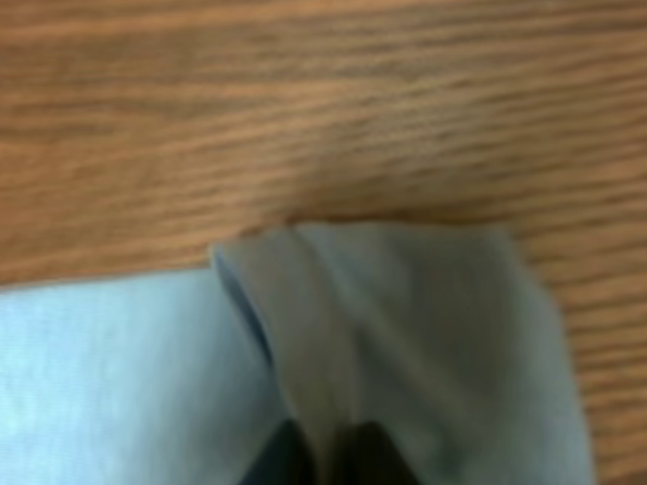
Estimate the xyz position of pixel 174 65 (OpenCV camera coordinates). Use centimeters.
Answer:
(-3.1, -3.6, 11.5)

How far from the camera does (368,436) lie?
0.08 metres

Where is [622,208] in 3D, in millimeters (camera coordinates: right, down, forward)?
(58, -7, 107)

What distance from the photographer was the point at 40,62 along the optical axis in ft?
0.39

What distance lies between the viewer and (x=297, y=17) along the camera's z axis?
4.43 inches

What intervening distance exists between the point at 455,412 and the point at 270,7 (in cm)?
8.9

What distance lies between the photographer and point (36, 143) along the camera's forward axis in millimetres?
118

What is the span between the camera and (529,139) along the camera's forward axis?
10.9cm

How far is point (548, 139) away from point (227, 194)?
6.5cm

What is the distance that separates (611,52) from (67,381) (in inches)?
5.07

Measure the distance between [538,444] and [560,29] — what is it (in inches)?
3.19

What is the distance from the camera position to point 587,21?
0.352 ft

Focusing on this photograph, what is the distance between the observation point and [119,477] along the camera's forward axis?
116 millimetres

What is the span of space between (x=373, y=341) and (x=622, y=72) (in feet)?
0.23

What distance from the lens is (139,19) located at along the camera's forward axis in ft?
0.38

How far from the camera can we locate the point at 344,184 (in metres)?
0.11

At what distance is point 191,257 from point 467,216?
2.22 inches

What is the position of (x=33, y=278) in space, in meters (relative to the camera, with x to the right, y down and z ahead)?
(-0.061, 0.008, 0.118)
